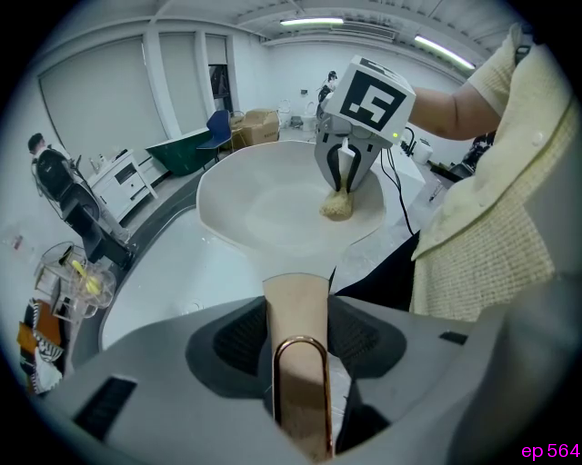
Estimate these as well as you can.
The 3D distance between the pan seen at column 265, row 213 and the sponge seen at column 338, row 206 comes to 14.4 cm.
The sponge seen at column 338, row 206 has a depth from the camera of 23.4 cm.
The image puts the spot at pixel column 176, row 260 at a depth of 23.6 cm.
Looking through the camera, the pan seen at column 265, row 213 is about 27.5 cm away.
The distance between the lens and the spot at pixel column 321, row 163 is 20.7 cm.
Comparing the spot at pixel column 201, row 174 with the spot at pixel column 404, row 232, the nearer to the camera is the spot at pixel column 201, row 174.
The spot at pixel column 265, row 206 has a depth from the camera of 28.7 cm.
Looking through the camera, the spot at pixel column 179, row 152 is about 147.7 cm away.
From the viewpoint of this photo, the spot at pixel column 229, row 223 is 21.8 cm away.
